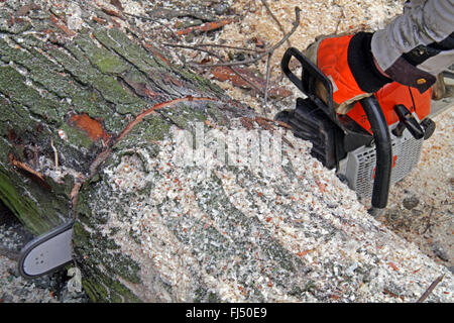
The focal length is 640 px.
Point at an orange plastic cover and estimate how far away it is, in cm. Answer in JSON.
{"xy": [392, 100], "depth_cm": 117.3}
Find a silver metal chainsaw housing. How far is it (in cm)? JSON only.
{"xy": [367, 163], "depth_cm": 125.2}
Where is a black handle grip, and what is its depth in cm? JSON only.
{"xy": [379, 150], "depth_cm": 113.8}
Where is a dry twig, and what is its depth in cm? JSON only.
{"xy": [265, 51], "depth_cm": 155.7}
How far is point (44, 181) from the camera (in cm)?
102.8
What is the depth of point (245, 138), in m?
1.04
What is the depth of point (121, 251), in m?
0.95
